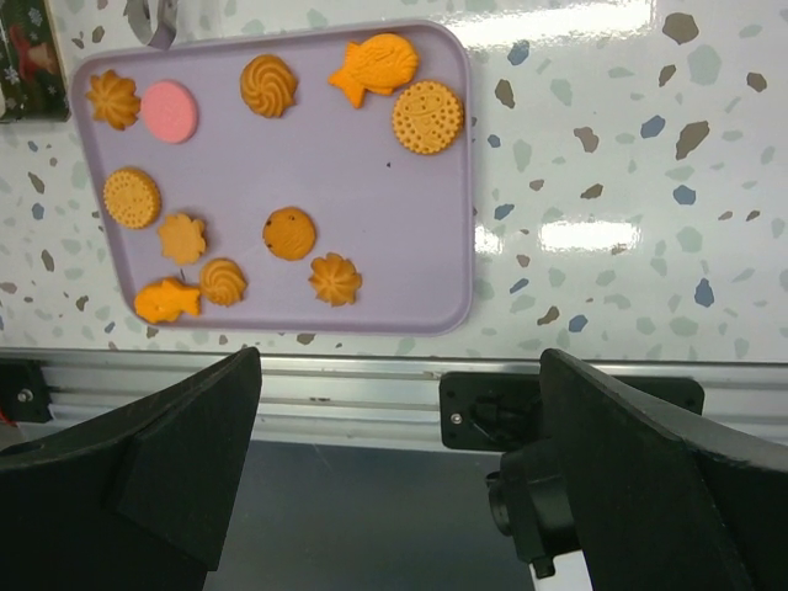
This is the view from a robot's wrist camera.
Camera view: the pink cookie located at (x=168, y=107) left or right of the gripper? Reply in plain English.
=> With the gripper as reference, the pink cookie located at (x=168, y=107) sits to the left.
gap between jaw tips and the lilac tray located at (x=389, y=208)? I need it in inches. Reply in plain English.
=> From the fingertips, the distance to the lilac tray located at (x=389, y=208) comes to 9 inches.
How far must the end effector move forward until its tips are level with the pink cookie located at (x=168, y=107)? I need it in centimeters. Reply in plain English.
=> The axial distance from the jaws to the pink cookie located at (x=168, y=107) is 26 centimeters.
